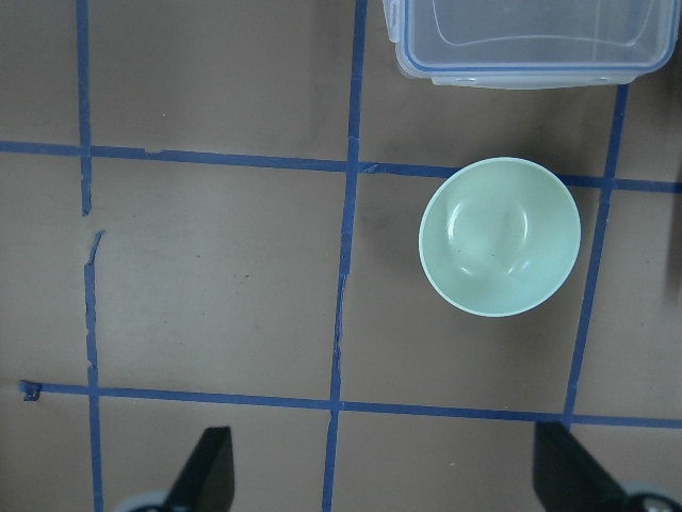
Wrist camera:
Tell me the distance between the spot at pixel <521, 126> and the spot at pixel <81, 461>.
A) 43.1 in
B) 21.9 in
B

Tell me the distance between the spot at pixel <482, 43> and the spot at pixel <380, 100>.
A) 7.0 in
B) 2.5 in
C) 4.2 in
C

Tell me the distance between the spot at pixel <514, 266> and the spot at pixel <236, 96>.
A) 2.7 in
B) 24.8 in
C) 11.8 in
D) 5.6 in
C

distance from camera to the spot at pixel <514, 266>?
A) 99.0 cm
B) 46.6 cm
B

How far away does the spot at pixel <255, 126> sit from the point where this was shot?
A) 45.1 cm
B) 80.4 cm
A

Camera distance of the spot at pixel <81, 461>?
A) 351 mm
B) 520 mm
B

